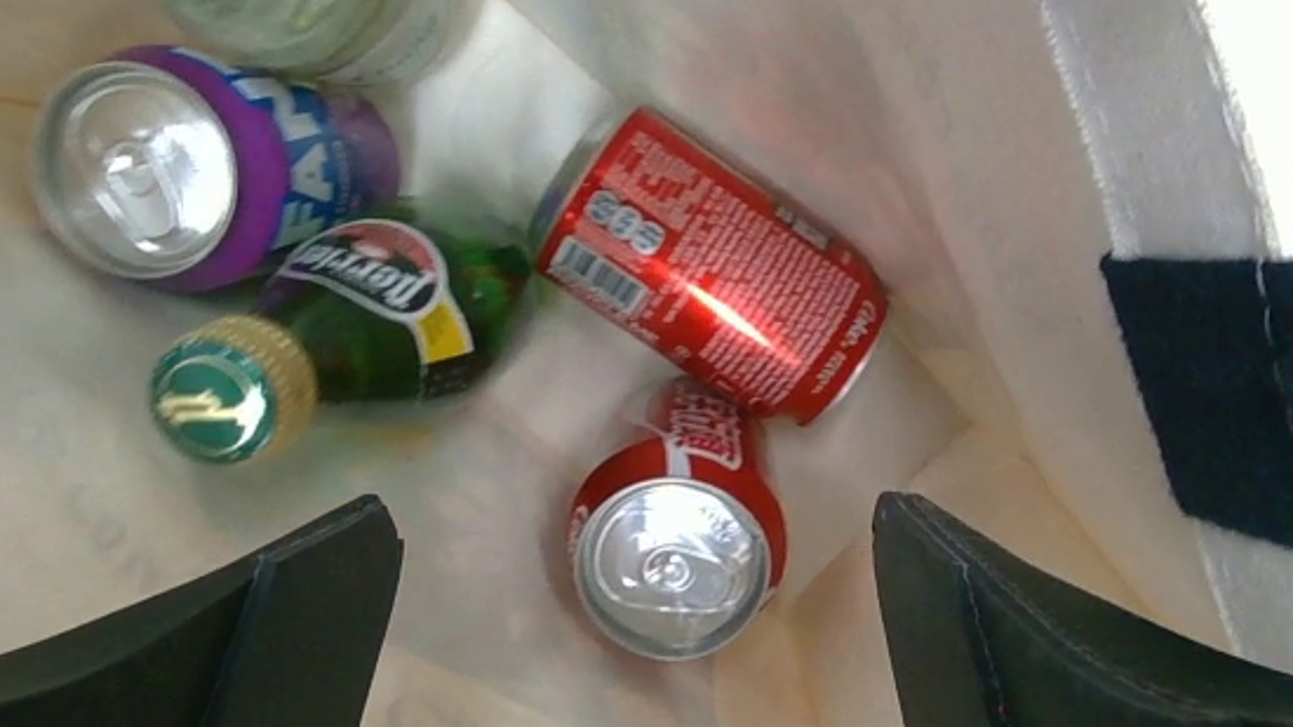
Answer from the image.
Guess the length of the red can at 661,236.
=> 11.1 centimetres
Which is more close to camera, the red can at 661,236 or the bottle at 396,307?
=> the bottle
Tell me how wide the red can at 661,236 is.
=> 6.2 centimetres
